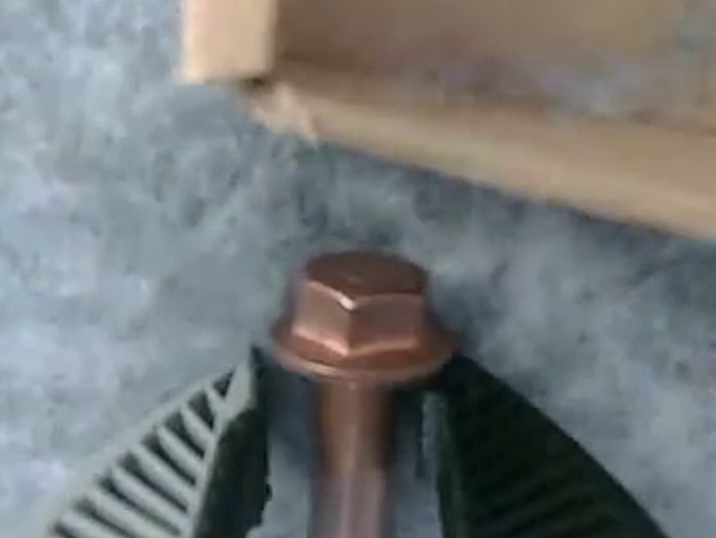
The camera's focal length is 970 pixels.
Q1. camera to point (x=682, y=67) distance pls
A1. 104 millimeters

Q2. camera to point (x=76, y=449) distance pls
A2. 110 millimeters

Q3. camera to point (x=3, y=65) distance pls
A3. 99 millimeters

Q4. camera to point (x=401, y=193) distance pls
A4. 104 millimeters

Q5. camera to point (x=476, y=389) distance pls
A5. 110 millimeters

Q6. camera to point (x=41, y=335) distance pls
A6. 106 millimeters

